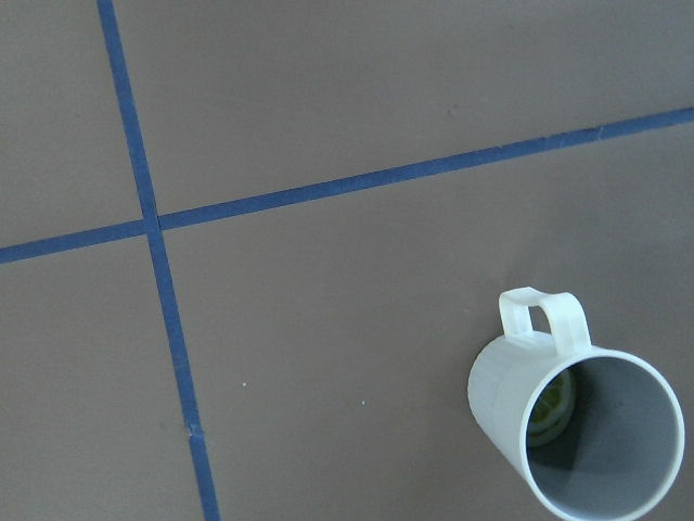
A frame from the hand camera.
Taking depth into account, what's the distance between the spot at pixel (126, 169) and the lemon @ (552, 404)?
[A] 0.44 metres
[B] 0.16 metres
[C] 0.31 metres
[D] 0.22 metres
[C]
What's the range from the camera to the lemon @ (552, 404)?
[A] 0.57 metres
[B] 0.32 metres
[B]
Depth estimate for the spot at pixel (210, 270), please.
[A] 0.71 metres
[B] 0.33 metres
[B]
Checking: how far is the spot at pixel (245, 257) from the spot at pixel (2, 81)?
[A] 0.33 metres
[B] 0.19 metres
[B]
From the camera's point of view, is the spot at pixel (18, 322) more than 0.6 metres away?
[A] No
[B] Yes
[A]
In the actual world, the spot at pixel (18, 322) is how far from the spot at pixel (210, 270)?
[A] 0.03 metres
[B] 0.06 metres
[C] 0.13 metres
[C]
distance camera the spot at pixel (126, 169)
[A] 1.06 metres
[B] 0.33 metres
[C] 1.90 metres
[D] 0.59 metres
[B]
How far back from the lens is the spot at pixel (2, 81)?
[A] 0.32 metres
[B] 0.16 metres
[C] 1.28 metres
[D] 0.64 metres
[A]
